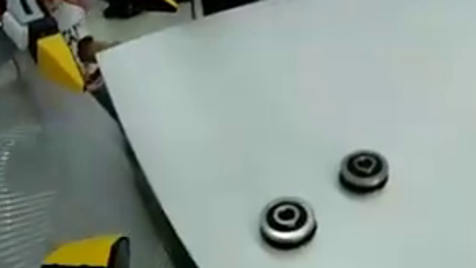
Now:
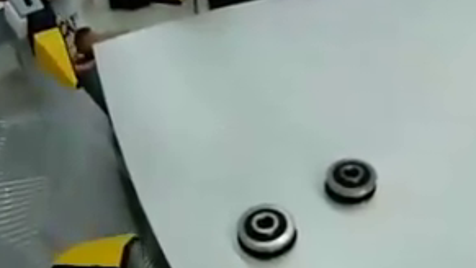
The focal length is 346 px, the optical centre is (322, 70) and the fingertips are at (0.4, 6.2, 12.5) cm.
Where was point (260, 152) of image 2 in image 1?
[274, 149]
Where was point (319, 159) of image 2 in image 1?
[332, 152]
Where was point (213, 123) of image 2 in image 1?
[220, 124]
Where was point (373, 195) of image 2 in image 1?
[386, 184]
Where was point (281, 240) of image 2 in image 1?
[302, 231]
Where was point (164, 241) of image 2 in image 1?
[186, 239]
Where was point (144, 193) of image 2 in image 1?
[163, 196]
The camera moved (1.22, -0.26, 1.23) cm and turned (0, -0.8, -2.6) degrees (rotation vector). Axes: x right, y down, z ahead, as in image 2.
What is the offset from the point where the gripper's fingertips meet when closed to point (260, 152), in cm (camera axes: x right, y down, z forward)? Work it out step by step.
In image 1: (274, 149)
Lens distortion: small
Without the rotation = (274, 149) rotated by (0, 0.8, 2.6) degrees = (275, 147)
Disparity in x = 275 - 260 = 15 px
Pixels from centre = 275 - 322 = -47 px
Depth = (focal length × move right - pixels from centre × move ahead) / disparity = (346 × 1.22 - (-47) × 1.23) / 15 = (422.12 - (-57.81)) / 15 = 479.93 / 15 = 32.0 cm
Right of the camera ≈ -5.9 cm
Down from the camera ≈ 7.8 cm
From the fingertips = (right, down, depth) - fingertips = (-5.9, 7.8, 32.0) - (0.4, 6.2, 12.5) = (-6.3, 1.6, 19.5) cm
Would closing now pinch that exact spot? no
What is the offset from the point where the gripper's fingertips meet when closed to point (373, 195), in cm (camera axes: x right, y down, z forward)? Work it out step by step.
In image 1: (386, 184)
Lens distortion: small
Without the rotation = (386, 184) rotated by (0, 0.8, 2.6) degrees = (386, 187)
Disparity in x = 386 - 373 = 13 px
Pixels from centre = 386 - 322 = 64 px
Depth = (focal length × move right - pixels from centre × move ahead) / disparity = (346 × 1.22 - 64 × 1.23) / 13 = (422.12 - 78.72) / 13 = 343.4 / 13 = 26.4 cm
Right of the camera ≈ 4.1 cm
Down from the camera ≈ 10.0 cm
From the fingertips = (right, down, depth) - fingertips = (4.1, 10.0, 26.4) - (0.4, 6.2, 12.5) = (3.7, 3.8, 13.9) cm
Would closing now pinch that exact spot? no
